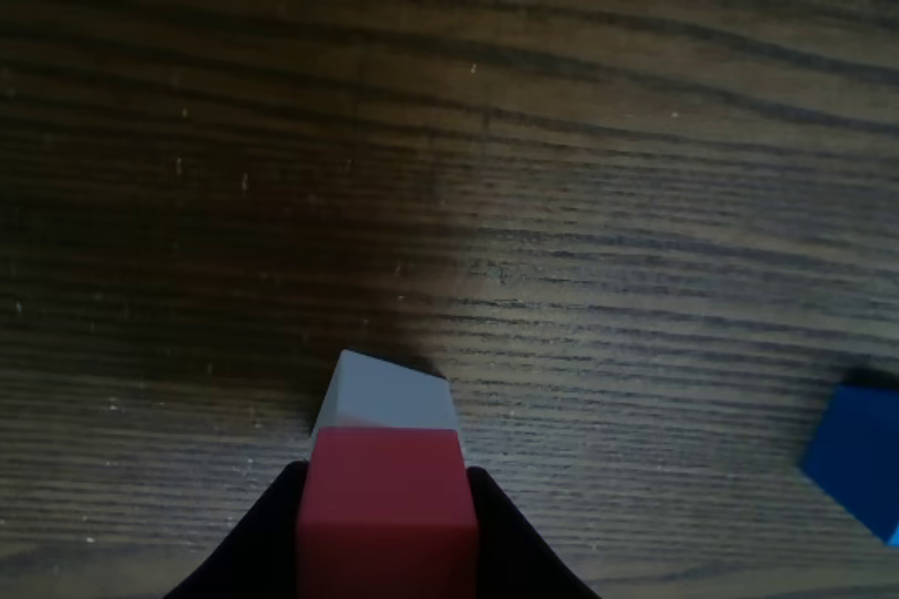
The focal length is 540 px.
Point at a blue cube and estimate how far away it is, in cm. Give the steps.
Pixel: (863, 463)
Edges: (863, 388), (863, 523)
Apparent size = 523 - 388 = 135 px
Physical size ≈ 3.1 cm
Depth = focal length × physical size / apparent size = 540 × 3.1 / 135 = 12.4 cm
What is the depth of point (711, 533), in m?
0.146
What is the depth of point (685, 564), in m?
0.150
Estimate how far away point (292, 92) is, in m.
0.103
